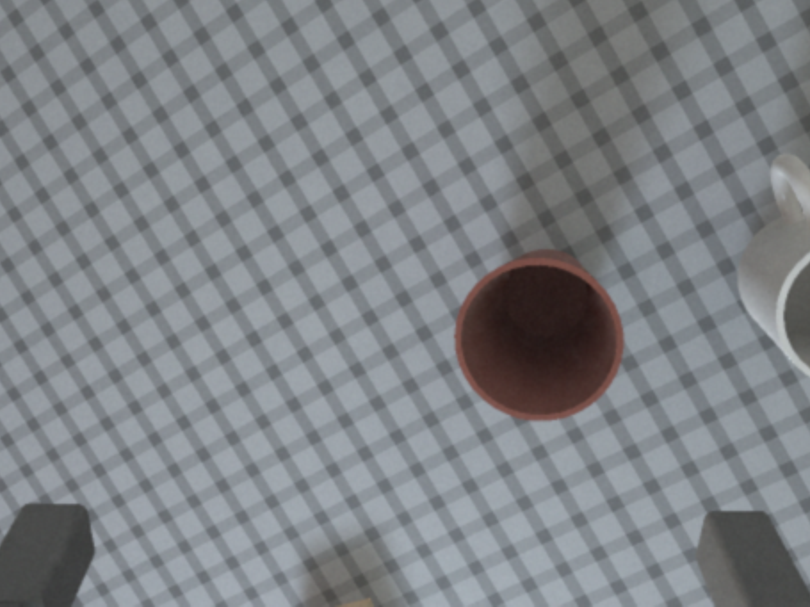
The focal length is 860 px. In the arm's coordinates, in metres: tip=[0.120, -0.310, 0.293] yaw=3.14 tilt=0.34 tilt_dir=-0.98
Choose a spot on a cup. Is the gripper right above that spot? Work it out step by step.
Cup: at (540, 337)
Where the gripper would land: (513, 266)
Error right in the picture ≈ 0.010 m
Error up in the picture ≈ -0.056 m
Picture right, in the arm's axes = (cos(yaw), sin(yaw)) = (cos(3.14), sin(3.14)) = (-1.000, 0.002)
Picture up, in the arm's axes = (-sin(yaw), cos(yaw)) = (-0.002, -1.000)
Move = error right × picture right + error up × picture up = 0.010 × (-1.000, 0.002) + (-0.056) × (-0.002, -1.000) = (-0.010, 0.056) m
Target = tip + move = (0.120, -0.310) + (-0.010, 0.056) = (0.110, -0.254) m
Distance to move = √((-0.010)² + 0.056²) = 0.057 m
Lined up (within 0.02 m)? 0.057 ≥ 0.02, so no
